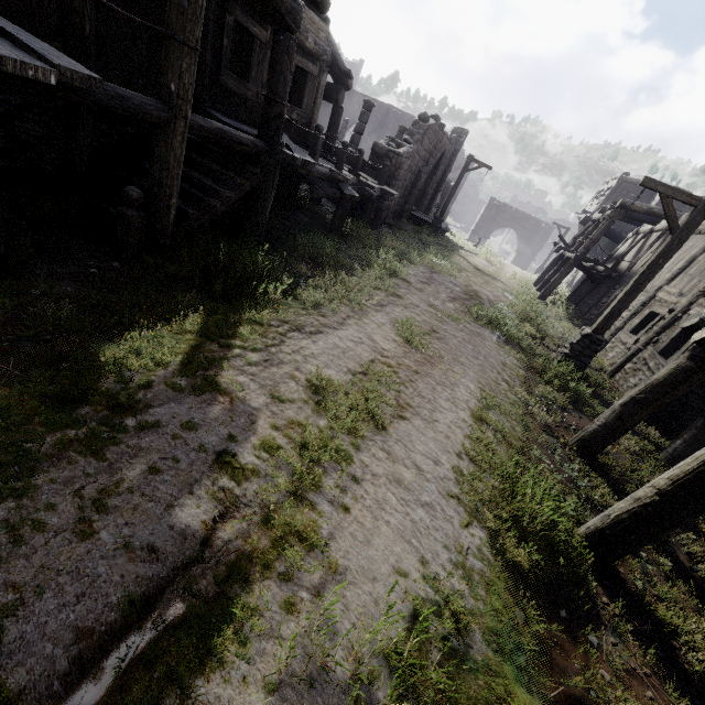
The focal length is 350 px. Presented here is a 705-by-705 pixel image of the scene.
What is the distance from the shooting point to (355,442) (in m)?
3.99

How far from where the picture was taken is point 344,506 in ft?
10.6

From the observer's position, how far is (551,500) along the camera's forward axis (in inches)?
165

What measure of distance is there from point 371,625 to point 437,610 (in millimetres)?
632

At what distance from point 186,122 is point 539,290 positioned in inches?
775

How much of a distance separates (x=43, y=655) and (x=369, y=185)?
464 inches

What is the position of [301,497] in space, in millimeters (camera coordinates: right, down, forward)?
(-461, 1303, 3172)

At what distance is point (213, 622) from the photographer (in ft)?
7.24

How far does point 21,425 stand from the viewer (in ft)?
8.93

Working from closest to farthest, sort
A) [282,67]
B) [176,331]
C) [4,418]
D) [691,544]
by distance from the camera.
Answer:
[4,418], [176,331], [691,544], [282,67]

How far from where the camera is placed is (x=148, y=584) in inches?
88.8

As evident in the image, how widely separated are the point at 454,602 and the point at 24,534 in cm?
306

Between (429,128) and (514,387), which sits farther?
(429,128)

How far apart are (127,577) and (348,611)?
149 cm

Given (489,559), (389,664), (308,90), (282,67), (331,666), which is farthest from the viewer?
(308,90)

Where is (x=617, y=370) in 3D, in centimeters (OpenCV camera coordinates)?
(822, 56, 1094)

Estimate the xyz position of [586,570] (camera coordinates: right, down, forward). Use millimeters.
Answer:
(2747, 2553, 4137)

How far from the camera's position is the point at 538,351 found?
10109 mm

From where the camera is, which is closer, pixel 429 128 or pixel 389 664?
pixel 389 664

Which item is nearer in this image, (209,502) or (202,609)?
(202,609)

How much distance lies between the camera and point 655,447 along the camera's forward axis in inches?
303

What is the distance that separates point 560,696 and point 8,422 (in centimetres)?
492

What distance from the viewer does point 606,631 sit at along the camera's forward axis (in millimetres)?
3576
